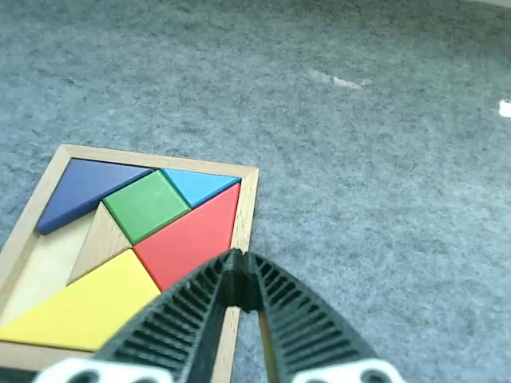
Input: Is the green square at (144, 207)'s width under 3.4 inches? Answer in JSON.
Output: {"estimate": true}
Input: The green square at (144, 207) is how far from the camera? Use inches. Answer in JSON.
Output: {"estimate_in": 7.7}
